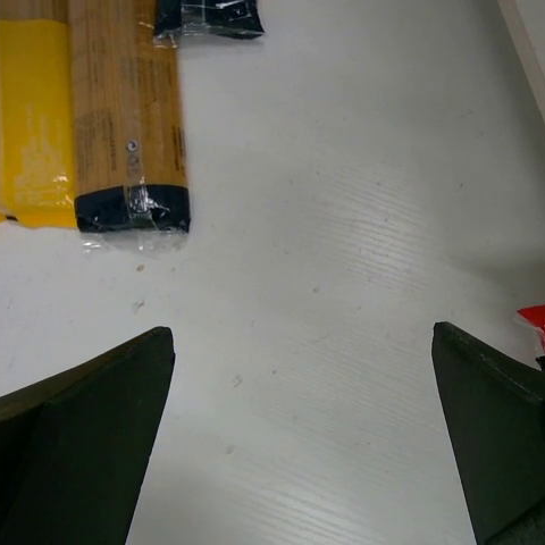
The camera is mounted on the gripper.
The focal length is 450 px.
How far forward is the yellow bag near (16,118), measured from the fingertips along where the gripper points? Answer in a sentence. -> Moving straight along its axis, the tool tip reaches the level of the yellow bag near (16,118) after 21.6 centimeters.
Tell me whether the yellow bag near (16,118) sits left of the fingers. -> Yes
